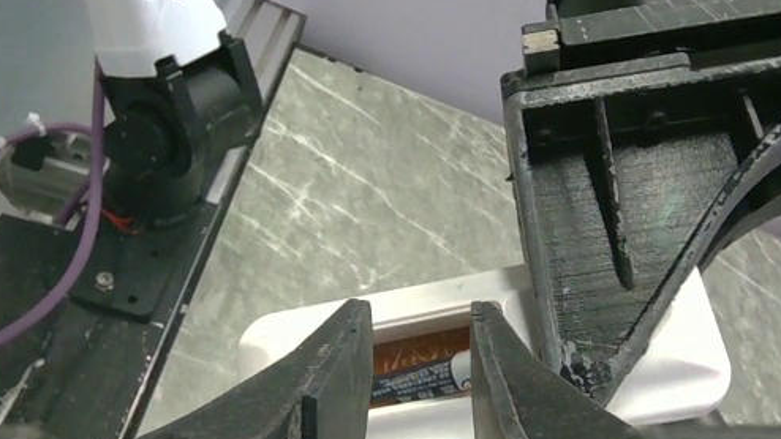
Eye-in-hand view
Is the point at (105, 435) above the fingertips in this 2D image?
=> no
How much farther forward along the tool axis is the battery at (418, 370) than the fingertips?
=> around 0.3 inches
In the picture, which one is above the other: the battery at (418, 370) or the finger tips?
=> the finger tips
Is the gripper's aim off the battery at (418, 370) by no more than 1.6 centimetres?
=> no
